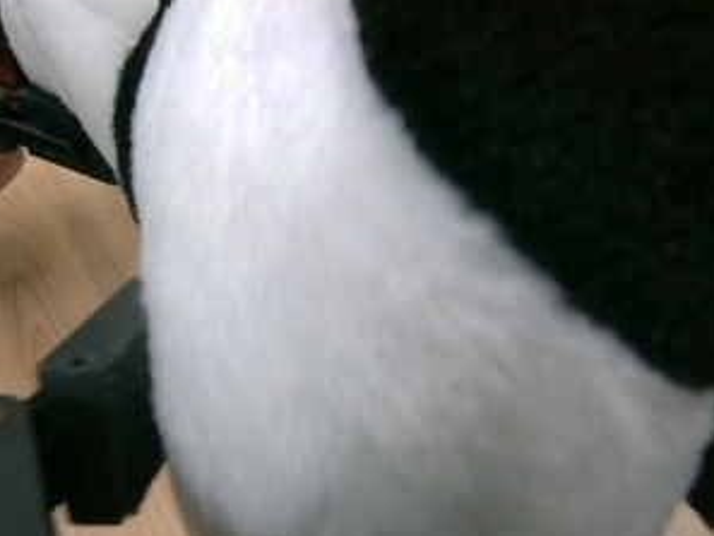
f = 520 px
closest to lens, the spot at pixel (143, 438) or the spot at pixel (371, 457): the spot at pixel (371, 457)
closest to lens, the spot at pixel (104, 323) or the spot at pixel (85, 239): the spot at pixel (104, 323)
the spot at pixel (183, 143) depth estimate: 0.069 m
